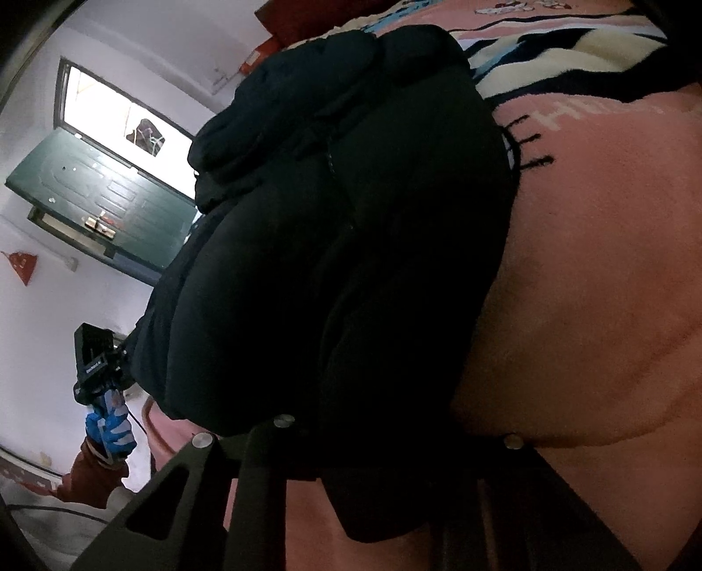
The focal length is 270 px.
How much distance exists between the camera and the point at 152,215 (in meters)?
1.558

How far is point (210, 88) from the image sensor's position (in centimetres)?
101.8

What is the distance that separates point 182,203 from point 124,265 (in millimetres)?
750

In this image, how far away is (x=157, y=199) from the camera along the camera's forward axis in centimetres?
161.9

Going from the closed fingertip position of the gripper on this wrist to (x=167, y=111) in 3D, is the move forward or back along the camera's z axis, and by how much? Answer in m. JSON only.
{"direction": "forward", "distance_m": 0.860}

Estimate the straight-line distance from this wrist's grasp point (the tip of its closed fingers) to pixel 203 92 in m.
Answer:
1.714

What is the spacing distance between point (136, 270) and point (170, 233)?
15.40 inches

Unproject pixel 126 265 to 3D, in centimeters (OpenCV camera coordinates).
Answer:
(-166.9, -24.8, 142.4)

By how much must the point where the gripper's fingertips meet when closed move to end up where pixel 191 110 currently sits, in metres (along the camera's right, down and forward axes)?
(-0.930, -1.103, 0.902)

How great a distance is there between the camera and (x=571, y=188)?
7.2 cm

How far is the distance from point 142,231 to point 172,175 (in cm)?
70.0

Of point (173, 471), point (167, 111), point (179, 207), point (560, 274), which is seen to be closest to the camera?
point (173, 471)

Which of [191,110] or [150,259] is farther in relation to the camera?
[150,259]

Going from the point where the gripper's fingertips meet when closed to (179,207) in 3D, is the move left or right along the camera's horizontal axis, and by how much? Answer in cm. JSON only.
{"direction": "left", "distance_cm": 147.9}

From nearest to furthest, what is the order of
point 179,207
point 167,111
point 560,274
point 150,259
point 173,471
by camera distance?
point 173,471 < point 560,274 < point 167,111 < point 150,259 < point 179,207

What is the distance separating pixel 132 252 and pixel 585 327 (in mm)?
2110

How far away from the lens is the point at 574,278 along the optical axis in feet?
0.220

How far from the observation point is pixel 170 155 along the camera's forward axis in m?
2.301

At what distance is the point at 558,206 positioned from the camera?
0.076m

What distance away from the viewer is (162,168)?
5.634 feet

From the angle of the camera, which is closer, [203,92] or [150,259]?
[203,92]

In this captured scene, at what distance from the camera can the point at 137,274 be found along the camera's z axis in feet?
5.043

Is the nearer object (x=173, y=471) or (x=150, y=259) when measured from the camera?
(x=173, y=471)

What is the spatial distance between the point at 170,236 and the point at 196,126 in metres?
0.899

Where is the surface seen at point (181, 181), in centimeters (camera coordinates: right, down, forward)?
(-157.7, -107.0, 189.1)

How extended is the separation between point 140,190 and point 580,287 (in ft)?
7.913

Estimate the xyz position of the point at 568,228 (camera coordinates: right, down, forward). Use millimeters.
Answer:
(75, -25, 72)
